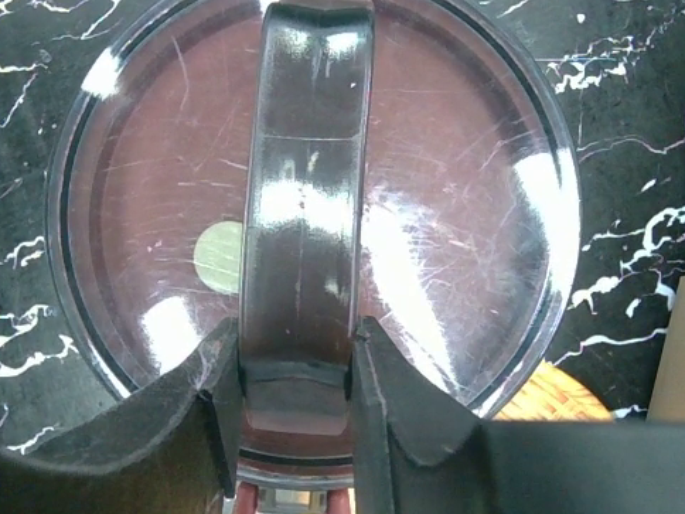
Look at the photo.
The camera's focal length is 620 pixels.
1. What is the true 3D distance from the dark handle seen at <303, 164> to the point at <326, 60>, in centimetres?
2.5
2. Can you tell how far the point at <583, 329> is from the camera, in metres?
0.344
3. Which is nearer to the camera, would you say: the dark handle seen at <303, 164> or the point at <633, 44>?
dark handle seen at <303, 164>
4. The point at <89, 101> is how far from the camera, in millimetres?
163
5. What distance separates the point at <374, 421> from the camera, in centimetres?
8.3
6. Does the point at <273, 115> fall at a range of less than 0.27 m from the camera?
Yes.
